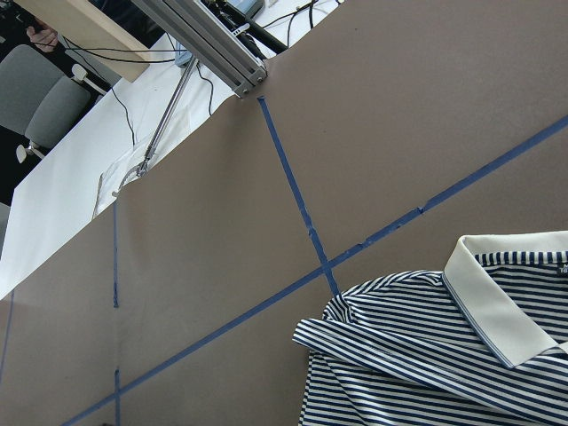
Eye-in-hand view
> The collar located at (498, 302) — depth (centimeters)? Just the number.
36.3
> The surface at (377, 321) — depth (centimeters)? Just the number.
42.7
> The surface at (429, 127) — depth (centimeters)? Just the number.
48.6
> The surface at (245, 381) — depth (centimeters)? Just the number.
50.3
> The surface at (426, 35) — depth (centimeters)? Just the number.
54.1
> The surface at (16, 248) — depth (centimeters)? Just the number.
142.9
